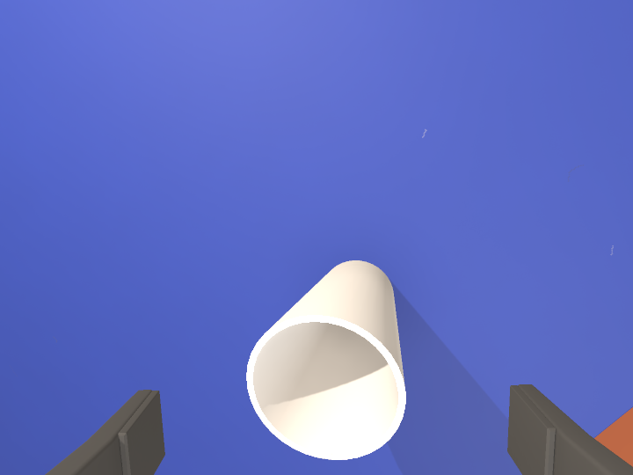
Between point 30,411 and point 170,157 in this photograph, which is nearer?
point 170,157

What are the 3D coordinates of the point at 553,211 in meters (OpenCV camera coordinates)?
(0.138, -0.015, 0.243)

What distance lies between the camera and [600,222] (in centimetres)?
23.9

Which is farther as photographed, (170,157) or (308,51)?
(170,157)

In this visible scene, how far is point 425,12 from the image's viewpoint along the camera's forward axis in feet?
0.766

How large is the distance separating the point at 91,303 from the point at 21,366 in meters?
0.107

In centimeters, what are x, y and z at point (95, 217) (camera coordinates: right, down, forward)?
(-16.7, -1.5, 31.6)

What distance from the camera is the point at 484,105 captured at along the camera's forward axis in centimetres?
23.8

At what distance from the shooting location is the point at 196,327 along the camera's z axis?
0.319 m

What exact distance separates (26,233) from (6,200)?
0.029 metres

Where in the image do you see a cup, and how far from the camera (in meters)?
(332,367), 0.242 meters

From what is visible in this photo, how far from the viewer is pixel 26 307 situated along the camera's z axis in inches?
13.91

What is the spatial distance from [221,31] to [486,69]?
161 mm

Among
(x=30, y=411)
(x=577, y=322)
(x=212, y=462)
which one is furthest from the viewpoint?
(x=30, y=411)

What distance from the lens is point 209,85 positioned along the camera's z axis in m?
0.271

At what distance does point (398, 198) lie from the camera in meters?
0.261

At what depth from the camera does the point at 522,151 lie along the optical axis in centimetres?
23.9

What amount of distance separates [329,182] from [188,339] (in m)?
0.165
